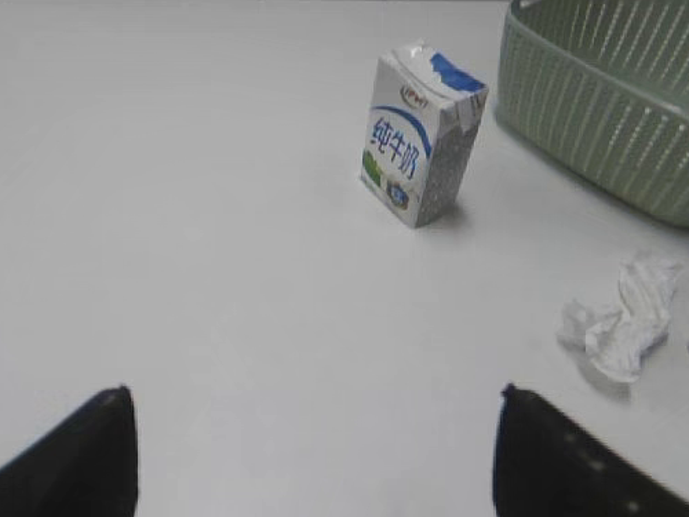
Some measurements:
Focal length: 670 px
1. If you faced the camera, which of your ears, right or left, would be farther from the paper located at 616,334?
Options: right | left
right
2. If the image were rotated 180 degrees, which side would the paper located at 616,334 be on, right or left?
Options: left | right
left
